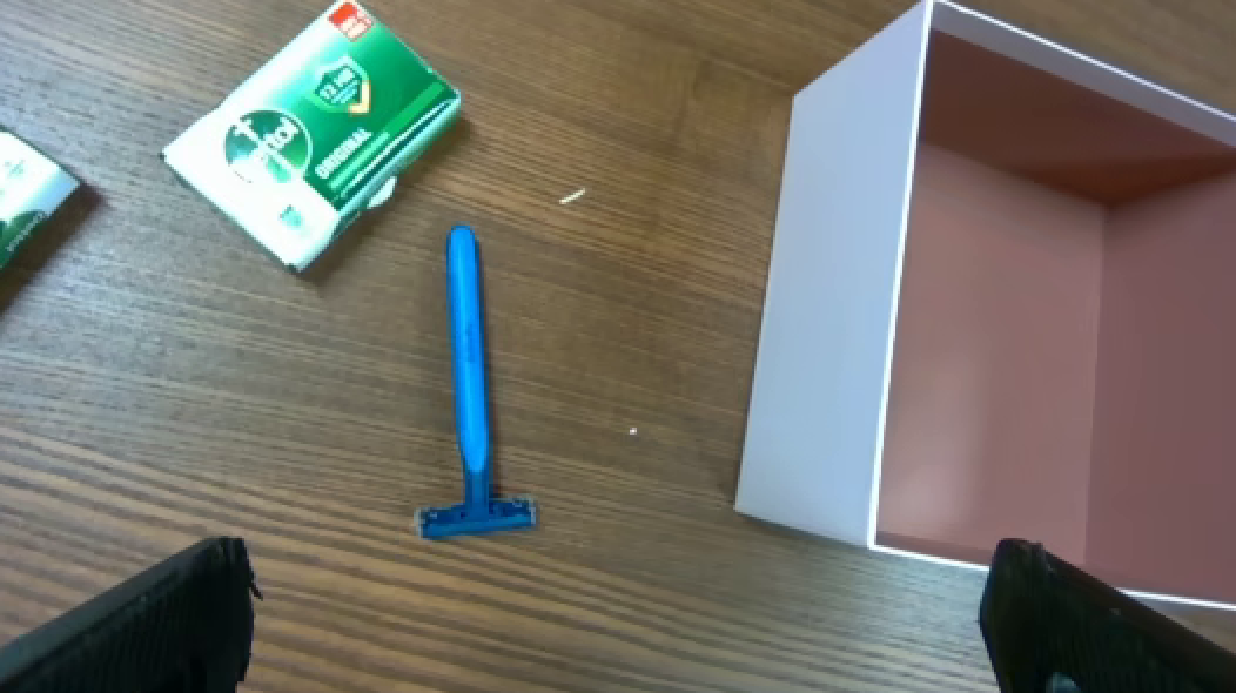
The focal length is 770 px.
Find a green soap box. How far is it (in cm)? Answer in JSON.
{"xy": [294, 156], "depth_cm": 25.6}
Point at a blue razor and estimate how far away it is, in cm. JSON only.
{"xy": [482, 515], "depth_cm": 27.7}
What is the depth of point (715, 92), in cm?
34.0
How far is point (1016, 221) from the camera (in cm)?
37.9
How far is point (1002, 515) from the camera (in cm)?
35.4
